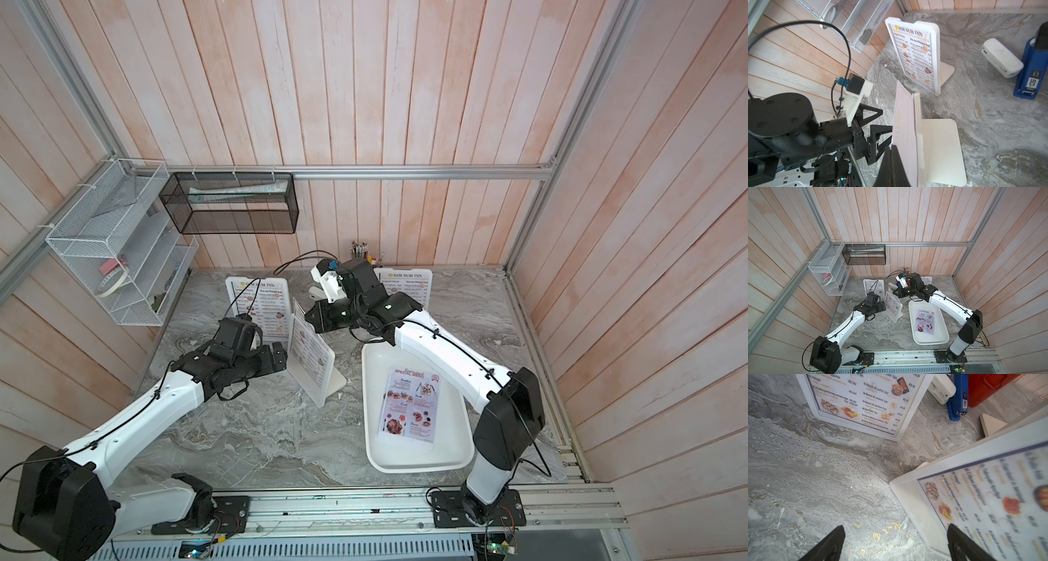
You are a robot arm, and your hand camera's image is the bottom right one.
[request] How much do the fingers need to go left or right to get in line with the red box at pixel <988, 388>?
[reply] right 22.3 centimetres
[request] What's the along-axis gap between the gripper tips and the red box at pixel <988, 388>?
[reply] 24.4 centimetres
